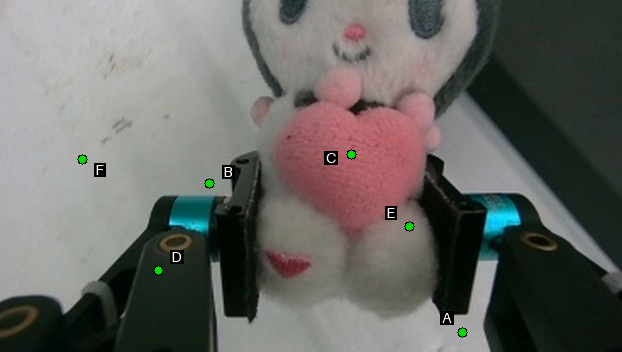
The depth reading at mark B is 16 cm.
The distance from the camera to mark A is 15 cm.
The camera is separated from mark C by 6 cm.
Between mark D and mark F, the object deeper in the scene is mark F.
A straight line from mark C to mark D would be 4 cm long.
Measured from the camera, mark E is 7 cm away.
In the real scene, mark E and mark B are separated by 11 cm, point to point.
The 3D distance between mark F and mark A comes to 18 cm.
